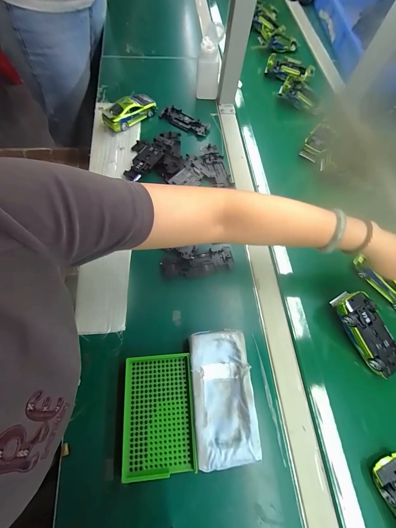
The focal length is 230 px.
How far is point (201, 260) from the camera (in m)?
0.405
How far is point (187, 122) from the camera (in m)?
0.543
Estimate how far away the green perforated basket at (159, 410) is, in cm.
31.2
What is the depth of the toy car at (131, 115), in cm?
53.5
